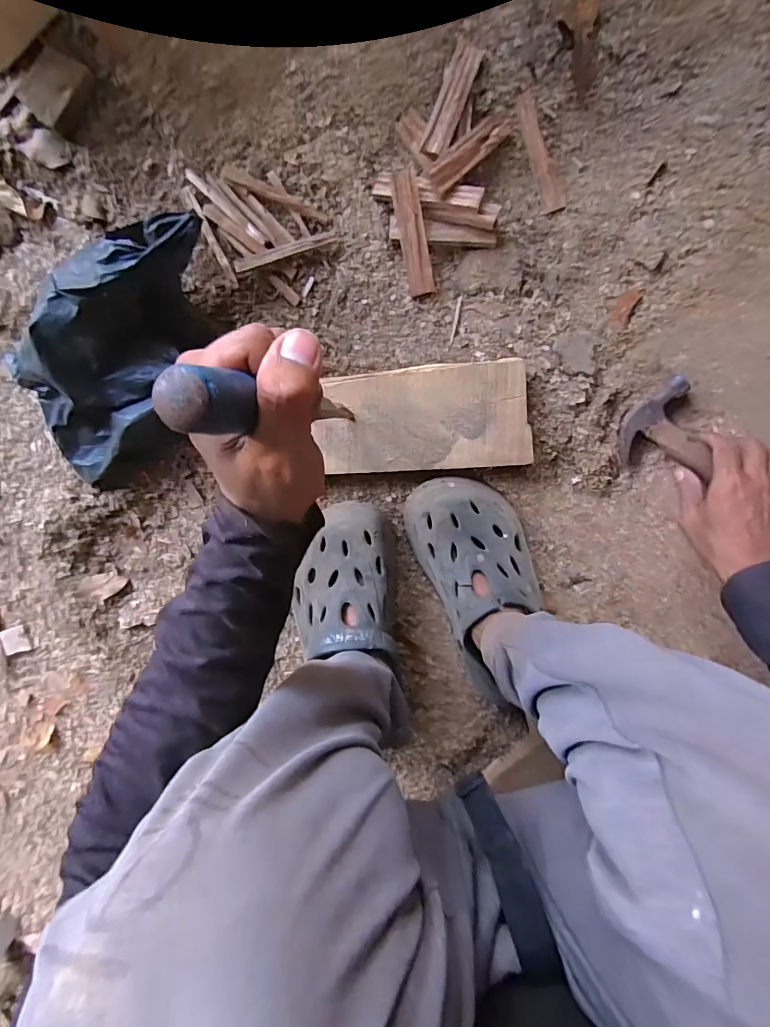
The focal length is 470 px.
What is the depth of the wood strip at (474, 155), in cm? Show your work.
Edges: (431, 187), (508, 118)
Actual span ≈ 10.5 cm
Apparent span = √((508 − 431)² + (187 − 118)²) = 103 px
Distance = focal length × actual span / apparent span = 470 × 10.5 / 103 = 47.9 cm
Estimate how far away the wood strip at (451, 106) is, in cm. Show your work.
Edges: (471, 44), (429, 158)
Actual span ≈ 12.1 cm
Apparent span = √((471 − 429)² + (158 − 44)²) = 121 px
Distance = focal length × actual span / apparent span = 470 × 12.1 / 121 = 47.0 cm
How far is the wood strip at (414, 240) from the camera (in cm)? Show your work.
Edges: (401, 169), (424, 296)
Actual span ≈ 13.5 cm
Apparent span = √((424 − 401)² + (296 − 169)²) = 129 px
Distance = focal length × actual span / apparent span = 470 × 13.5 / 129 = 49.2 cm
